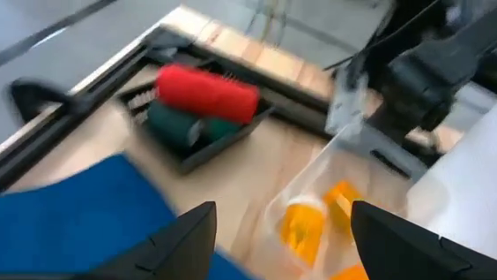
the pink-red cylinder near (207, 93) alignment move from the gripper axis ... 67 mm left, then 21 mm up.
